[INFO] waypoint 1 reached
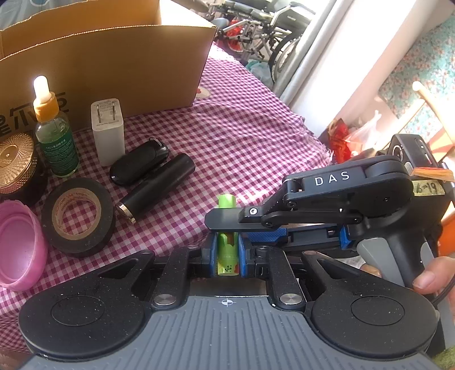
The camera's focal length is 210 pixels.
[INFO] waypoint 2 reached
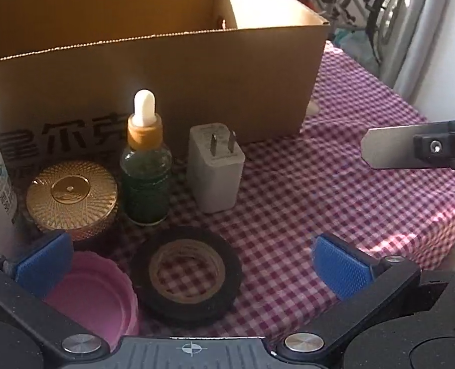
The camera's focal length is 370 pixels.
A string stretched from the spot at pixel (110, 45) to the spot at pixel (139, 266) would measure 12.6cm.
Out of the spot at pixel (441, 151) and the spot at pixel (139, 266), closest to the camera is the spot at pixel (441, 151).
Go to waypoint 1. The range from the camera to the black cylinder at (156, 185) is 15.5cm.
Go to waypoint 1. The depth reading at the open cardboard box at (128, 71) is 15.6cm.
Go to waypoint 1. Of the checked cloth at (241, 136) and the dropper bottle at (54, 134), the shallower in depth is the dropper bottle.
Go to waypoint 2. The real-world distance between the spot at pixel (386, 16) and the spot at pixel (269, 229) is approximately 123.7cm.
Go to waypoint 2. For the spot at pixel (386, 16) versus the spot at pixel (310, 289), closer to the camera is the spot at pixel (310, 289).
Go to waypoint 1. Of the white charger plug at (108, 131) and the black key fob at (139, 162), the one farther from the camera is the black key fob.
